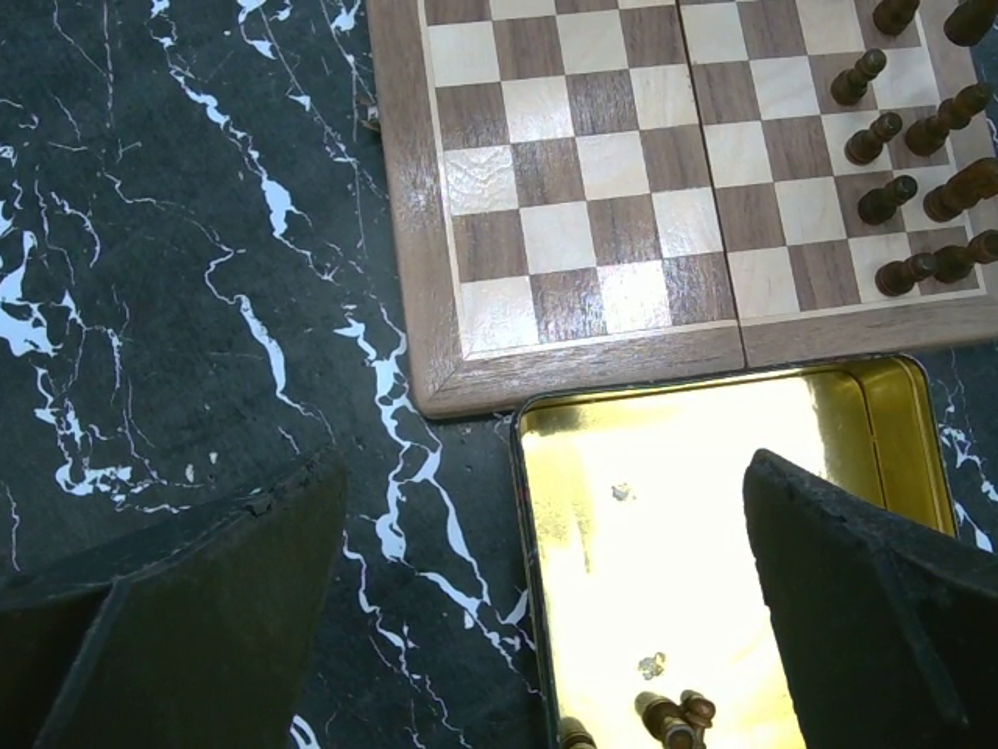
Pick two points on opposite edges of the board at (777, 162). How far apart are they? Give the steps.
Actual span ≈ 28.4 cm
Opposite edges: (392, 210), (988, 137)
Span in the image = √((988 − 392)² + (210 − 137)²) = 600 px
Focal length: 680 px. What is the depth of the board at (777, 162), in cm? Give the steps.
Distance from the camera = focal length × actual span ÷ span in the image = 680 × 28.4 ÷ 600 = 32.2 cm
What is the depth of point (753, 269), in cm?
30.0
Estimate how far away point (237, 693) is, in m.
0.097
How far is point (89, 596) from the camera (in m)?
0.067
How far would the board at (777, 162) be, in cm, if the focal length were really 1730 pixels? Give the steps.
Distance from the camera = focal length × actual span ÷ span in the image = 1730 × 28.4 ÷ 600 = 81.9 cm
